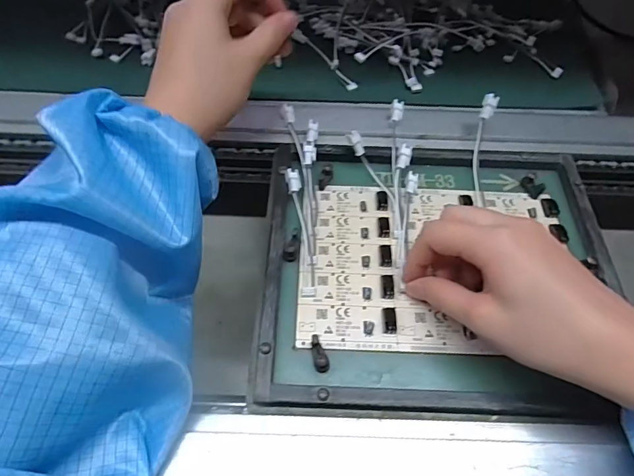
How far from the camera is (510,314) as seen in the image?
8.39 inches

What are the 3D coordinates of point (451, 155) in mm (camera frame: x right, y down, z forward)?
(109, -67, 337)

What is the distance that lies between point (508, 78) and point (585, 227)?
0.555ft

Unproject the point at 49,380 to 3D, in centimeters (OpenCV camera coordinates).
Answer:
(-11.4, 6.1, 17.8)

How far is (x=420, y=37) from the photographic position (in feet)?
1.299

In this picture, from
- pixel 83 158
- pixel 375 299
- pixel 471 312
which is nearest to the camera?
pixel 83 158

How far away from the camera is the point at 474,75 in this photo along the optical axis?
397mm

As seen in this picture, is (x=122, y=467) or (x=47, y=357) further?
(x=122, y=467)

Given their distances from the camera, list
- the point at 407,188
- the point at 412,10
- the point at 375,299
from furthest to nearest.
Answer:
the point at 412,10 → the point at 407,188 → the point at 375,299

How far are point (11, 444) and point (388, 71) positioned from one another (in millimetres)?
380

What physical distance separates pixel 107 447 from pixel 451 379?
0.635 feet

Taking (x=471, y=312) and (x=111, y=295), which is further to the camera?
(x=471, y=312)

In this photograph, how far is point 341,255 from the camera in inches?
11.77

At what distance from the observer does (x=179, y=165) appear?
218 mm

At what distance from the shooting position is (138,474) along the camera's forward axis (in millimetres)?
206

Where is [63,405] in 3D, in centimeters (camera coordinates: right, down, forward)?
(-11.1, 7.3, 18.2)

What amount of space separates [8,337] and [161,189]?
96mm

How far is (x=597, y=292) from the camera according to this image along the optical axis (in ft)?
0.674

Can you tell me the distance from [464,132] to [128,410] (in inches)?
12.62

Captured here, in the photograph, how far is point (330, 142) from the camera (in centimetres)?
34.7

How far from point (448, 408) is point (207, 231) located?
0.282 m

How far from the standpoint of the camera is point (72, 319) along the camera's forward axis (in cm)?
18.8
